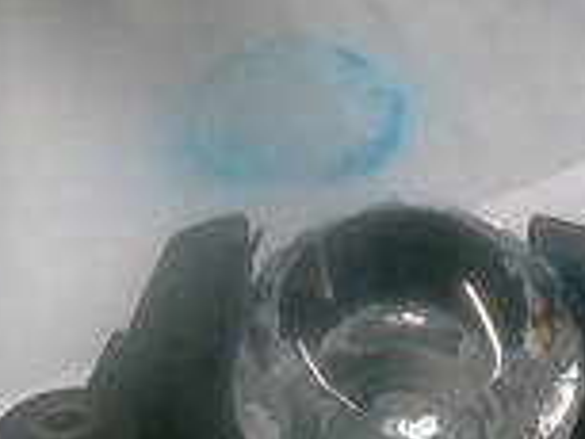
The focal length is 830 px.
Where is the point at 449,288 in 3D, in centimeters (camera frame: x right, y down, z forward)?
(1.6, 0.7, 8.5)

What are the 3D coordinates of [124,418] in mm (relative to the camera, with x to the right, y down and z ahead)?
(-14, 17, 71)

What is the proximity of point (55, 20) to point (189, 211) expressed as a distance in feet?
0.24

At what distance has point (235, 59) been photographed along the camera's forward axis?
0.20 m

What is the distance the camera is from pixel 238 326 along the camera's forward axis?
0.09 meters

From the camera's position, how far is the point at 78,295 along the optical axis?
0.534ft

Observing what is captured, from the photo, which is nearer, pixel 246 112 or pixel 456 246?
pixel 456 246

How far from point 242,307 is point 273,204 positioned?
0.09 meters

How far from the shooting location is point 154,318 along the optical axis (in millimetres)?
84

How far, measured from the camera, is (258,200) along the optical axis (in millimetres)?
172

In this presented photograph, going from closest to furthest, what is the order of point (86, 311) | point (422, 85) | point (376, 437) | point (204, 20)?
point (376, 437) → point (86, 311) → point (422, 85) → point (204, 20)

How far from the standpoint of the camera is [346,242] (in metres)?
0.09

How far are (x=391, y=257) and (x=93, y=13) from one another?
0.15m

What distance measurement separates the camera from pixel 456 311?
0.08m

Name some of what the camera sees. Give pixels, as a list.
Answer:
- smudged blue ring [303,120]
- clear faceted stamp knob [411,364]

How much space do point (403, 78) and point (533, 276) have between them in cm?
11.2

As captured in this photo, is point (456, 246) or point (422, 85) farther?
point (422, 85)

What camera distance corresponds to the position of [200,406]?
0.08 metres
